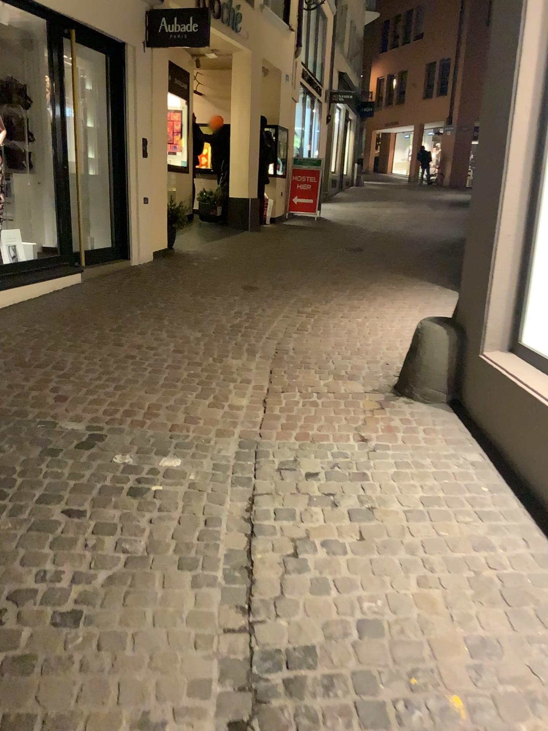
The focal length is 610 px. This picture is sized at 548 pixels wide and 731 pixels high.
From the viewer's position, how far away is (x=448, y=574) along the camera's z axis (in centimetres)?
210

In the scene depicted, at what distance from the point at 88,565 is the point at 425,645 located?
111 centimetres

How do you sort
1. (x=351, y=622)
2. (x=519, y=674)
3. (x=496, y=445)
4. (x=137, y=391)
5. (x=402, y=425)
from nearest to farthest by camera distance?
(x=519, y=674), (x=351, y=622), (x=496, y=445), (x=402, y=425), (x=137, y=391)

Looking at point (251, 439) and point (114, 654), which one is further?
point (251, 439)

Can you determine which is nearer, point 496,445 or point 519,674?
point 519,674

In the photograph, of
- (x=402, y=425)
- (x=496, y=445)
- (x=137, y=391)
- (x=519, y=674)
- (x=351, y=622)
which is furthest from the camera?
(x=137, y=391)

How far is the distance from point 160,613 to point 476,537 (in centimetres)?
121

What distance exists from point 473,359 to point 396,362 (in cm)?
96

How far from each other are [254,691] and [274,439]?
4.95 ft

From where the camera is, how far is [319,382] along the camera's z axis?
3799mm

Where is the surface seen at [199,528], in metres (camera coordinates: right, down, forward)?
(-0.28, 0.65, 2.31)

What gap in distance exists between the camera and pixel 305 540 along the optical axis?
7.47 feet

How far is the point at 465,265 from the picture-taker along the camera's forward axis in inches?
135

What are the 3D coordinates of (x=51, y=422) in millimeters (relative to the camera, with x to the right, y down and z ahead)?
(-1119, 329, 3057)

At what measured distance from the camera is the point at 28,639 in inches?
68.2

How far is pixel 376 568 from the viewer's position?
2121 millimetres

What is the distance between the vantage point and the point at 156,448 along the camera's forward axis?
2.88 m

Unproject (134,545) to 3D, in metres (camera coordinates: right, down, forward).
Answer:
(-0.50, 0.67, 2.17)

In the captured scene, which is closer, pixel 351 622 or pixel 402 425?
pixel 351 622

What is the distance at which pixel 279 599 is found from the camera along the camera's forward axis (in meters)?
1.97

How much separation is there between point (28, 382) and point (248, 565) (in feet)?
6.58

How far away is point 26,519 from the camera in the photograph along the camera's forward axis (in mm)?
2254

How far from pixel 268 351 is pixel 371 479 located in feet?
5.95
